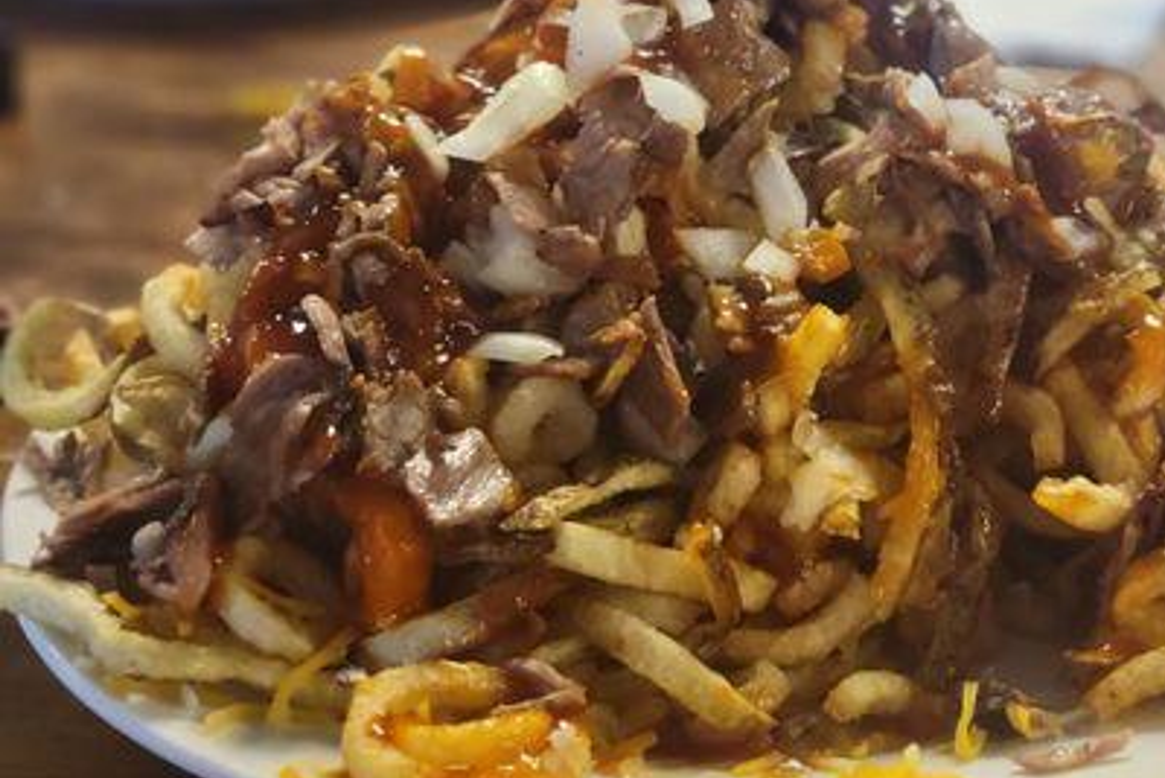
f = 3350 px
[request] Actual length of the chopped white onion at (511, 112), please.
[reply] about 0.026 metres
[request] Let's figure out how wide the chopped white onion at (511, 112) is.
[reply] about 0.010 metres
